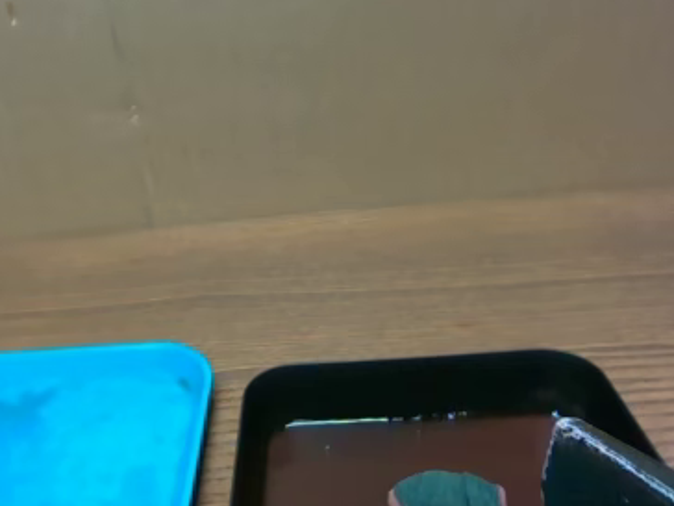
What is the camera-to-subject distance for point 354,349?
42.1 centimetres

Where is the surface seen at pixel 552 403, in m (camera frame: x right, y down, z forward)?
(0.116, 0.082, 0.352)

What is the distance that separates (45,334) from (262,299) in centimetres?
17.7

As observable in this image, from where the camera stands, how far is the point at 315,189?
0.633m

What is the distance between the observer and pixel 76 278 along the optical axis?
1.769ft

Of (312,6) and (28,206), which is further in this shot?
(28,206)

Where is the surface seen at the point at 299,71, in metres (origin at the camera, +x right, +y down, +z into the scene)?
(-0.038, -0.176, 0.577)

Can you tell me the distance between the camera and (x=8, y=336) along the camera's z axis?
45.8 centimetres

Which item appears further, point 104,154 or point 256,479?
point 104,154

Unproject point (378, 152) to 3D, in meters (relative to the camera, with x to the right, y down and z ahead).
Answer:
(0.040, -0.102, 0.618)

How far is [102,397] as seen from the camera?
38.5 cm

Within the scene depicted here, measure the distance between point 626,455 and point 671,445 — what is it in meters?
0.294

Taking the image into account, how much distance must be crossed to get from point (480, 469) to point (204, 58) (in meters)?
0.435

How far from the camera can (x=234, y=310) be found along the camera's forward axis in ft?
1.564

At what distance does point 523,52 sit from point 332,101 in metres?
0.182

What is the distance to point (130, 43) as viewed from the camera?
0.555 metres

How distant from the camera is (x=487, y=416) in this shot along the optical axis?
353 millimetres

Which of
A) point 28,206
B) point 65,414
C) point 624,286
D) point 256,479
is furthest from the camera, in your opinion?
point 28,206

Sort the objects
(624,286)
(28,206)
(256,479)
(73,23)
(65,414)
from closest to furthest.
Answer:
1. (256,479)
2. (65,414)
3. (624,286)
4. (73,23)
5. (28,206)

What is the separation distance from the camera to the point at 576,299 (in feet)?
1.522

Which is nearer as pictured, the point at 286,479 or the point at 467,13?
the point at 286,479

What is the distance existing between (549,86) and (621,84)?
6.7 centimetres

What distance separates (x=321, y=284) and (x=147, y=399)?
0.585ft
